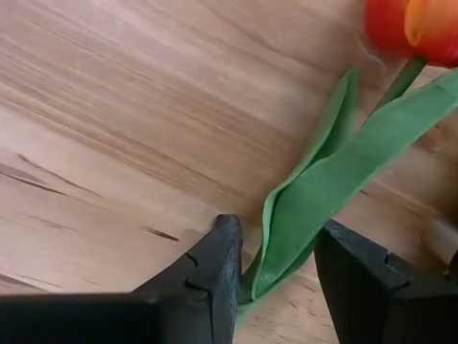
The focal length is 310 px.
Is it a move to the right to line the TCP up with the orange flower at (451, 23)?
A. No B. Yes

B.

